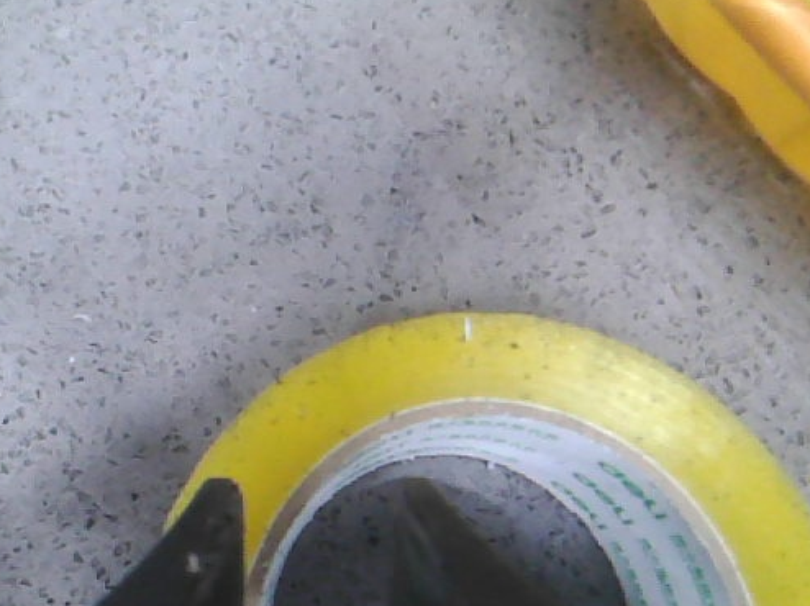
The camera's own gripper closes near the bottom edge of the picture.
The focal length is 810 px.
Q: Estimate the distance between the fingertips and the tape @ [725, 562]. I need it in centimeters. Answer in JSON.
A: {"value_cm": 6.6}
